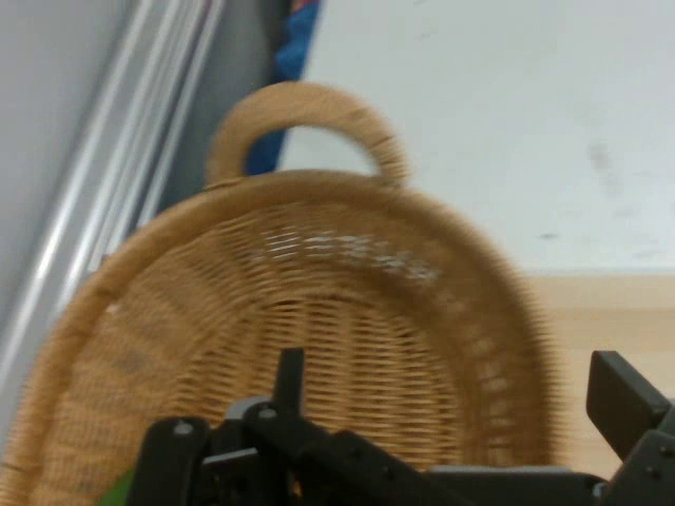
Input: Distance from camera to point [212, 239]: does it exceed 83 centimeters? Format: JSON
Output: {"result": false}
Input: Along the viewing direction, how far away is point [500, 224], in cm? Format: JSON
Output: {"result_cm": 41.5}
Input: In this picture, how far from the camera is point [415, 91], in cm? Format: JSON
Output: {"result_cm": 46.8}
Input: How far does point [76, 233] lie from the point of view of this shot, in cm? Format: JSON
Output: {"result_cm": 53.8}
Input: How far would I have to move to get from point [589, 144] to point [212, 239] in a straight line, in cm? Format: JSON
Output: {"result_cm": 25.3}
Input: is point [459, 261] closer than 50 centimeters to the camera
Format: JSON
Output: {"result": true}
